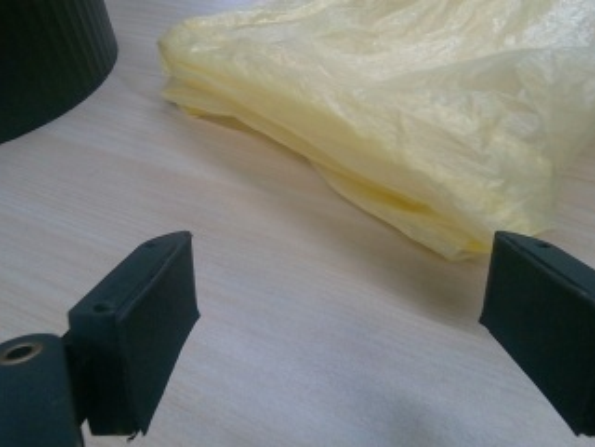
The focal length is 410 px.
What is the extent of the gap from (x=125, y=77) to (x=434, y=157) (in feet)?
0.688

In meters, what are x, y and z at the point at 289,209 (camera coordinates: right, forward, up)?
(-0.004, 0.191, 0.007)

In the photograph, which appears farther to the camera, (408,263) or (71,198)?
(71,198)

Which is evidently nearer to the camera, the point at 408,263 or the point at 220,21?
the point at 408,263

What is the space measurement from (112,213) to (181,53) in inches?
3.65

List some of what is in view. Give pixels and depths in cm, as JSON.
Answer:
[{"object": "yellow bag", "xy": [428, 103], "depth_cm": 17.9}]

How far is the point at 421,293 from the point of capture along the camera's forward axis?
16.3cm

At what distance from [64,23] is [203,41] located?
0.081m

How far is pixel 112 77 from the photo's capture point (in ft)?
0.878

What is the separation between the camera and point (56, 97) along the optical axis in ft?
0.775

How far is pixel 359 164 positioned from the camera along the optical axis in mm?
181

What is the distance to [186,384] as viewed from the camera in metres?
0.144

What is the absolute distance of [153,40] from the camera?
0.980 ft

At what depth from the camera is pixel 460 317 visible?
0.511 ft

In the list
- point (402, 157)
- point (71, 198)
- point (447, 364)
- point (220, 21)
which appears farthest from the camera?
point (220, 21)

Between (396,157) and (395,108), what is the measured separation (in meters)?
0.024

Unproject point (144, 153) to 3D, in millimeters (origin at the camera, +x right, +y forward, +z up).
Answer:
(-83, 220, 38)

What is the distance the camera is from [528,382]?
0.140m
